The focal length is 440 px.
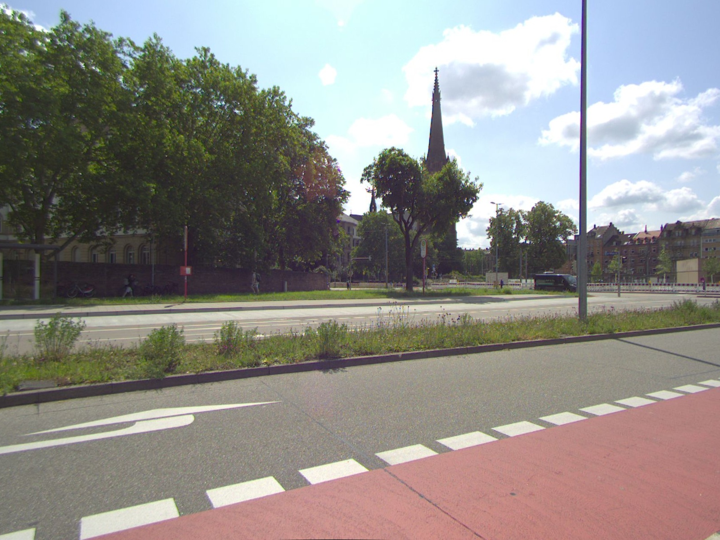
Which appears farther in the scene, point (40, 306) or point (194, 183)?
point (194, 183)

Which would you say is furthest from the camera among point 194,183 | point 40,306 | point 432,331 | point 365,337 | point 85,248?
point 85,248

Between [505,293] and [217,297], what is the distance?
18.2 meters

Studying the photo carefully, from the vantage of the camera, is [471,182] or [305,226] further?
[305,226]

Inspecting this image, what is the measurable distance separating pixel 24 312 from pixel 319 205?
108ft

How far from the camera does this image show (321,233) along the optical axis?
4491 centimetres

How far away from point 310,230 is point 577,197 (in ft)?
107

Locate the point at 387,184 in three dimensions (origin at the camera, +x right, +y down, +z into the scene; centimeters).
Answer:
(206, -636, 3456)

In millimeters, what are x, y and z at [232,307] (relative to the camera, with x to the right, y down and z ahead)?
(-5677, 1595, 19366)

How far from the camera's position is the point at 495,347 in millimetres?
8682

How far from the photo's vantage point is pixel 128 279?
28.9 meters

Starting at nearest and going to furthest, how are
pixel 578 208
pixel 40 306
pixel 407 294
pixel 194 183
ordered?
pixel 578 208 → pixel 40 306 → pixel 407 294 → pixel 194 183

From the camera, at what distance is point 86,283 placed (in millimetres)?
28437

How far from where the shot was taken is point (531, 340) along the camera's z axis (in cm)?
952

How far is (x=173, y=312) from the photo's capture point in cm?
1718

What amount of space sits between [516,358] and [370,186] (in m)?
27.4

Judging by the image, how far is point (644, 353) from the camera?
8653 mm

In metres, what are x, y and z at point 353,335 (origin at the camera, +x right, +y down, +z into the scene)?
(-0.15, 1.23, 8.76)

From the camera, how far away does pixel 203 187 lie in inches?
1223

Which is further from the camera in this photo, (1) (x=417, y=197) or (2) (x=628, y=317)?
(1) (x=417, y=197)

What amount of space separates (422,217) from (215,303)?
18743mm

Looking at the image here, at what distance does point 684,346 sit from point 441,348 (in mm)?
5322

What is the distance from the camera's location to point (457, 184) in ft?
111
